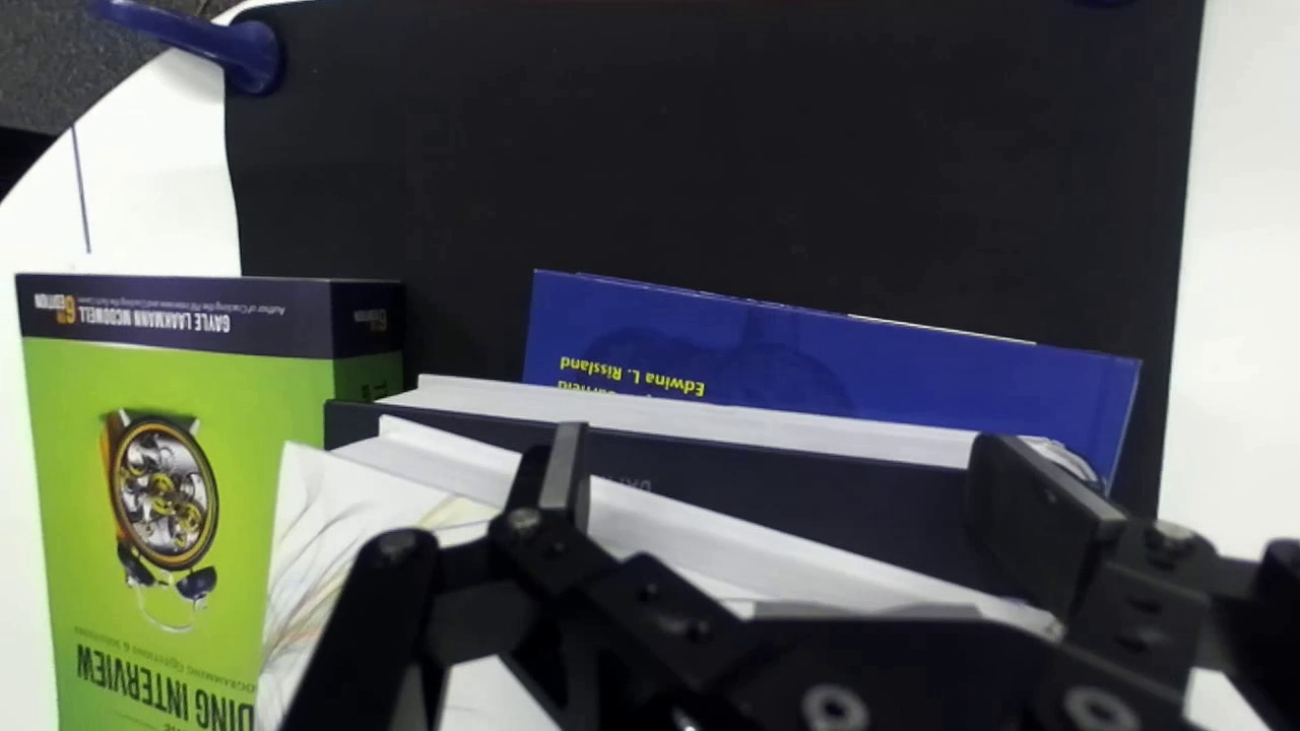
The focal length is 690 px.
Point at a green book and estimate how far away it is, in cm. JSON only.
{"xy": [184, 397], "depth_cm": 28.9}
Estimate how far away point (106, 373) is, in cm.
30.5
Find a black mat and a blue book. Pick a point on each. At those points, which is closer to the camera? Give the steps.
Black mat: pixel (710, 153), depth ~ 25.5 cm
Blue book: pixel (874, 354), depth ~ 21.0 cm
Depths: 21.0 < 25.5
Answer: blue book
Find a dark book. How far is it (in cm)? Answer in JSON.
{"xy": [792, 488], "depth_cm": 17.2}
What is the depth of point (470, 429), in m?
0.204
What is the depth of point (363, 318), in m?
0.281
